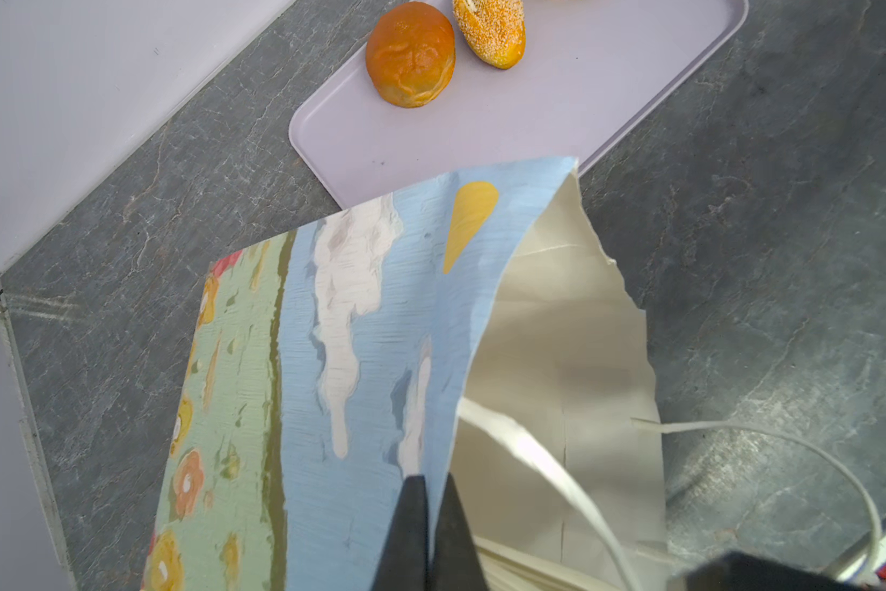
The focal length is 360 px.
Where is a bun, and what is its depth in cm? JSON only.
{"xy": [409, 55], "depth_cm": 34.2}
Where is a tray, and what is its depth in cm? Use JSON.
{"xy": [616, 45], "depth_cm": 33.8}
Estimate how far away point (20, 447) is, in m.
0.448
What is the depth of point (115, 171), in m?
0.475
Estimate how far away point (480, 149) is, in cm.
34.8
